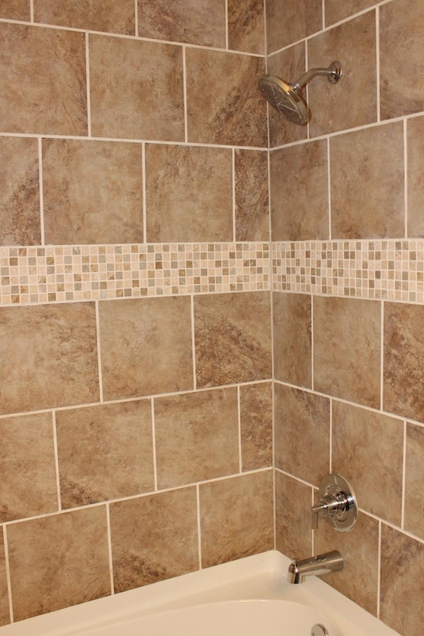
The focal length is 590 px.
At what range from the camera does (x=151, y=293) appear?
5.49 ft

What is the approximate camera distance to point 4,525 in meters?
1.55

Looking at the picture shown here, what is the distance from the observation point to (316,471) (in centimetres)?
171

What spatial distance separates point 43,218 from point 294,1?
36.4 inches

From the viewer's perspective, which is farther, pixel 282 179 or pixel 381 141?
pixel 282 179

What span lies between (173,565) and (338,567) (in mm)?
485

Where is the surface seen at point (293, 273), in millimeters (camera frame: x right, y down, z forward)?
(243, -132, 1756)

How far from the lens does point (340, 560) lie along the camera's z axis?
162cm

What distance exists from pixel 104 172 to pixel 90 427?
2.27ft

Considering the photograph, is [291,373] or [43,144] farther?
[291,373]

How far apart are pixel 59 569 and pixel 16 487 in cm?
27

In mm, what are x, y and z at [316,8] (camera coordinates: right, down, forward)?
(279, -828, 1566)

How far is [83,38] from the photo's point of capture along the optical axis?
1536 millimetres

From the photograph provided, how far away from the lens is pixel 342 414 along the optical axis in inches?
62.5

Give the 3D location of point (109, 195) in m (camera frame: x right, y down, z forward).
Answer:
(-0.28, -0.33, 1.60)

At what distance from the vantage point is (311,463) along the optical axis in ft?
5.67

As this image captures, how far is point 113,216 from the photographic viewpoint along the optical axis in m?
1.61

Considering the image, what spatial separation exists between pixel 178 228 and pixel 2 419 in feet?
2.29

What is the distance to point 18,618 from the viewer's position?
1584 millimetres

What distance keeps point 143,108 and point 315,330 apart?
781 mm

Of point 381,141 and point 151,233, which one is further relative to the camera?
point 151,233
